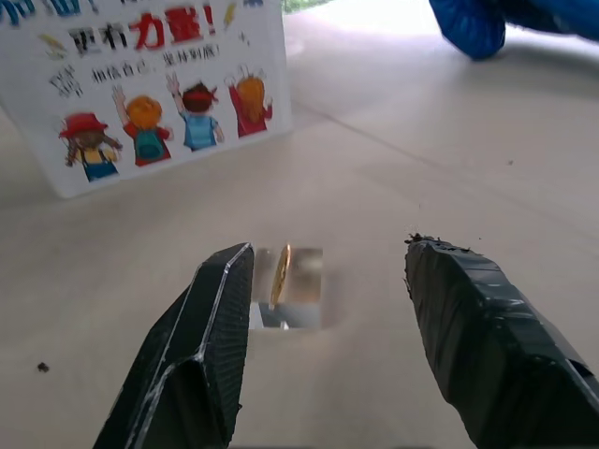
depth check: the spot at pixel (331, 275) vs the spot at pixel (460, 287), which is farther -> The spot at pixel (331, 275) is further away.
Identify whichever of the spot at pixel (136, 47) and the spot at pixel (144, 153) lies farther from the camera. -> The spot at pixel (144, 153).
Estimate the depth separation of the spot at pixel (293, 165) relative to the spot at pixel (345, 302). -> Roughly 3.6 inches farther from the camera.
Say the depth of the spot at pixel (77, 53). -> The depth is 7.4 inches.
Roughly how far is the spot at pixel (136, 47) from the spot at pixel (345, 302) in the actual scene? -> Approximately 6.9 inches.
